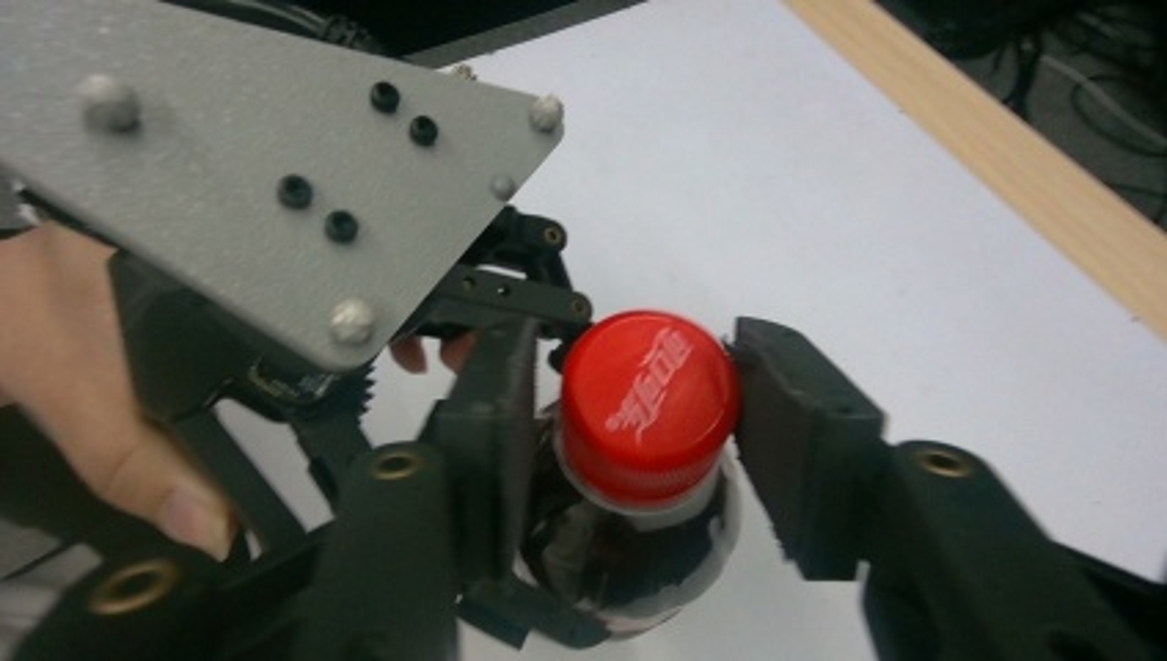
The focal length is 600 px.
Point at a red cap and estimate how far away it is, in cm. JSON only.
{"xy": [650, 403], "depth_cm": 10.1}
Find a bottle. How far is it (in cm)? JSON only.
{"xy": [634, 513], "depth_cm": 11.5}
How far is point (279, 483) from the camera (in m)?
0.30
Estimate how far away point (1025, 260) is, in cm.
36.8
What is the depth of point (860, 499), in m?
0.09
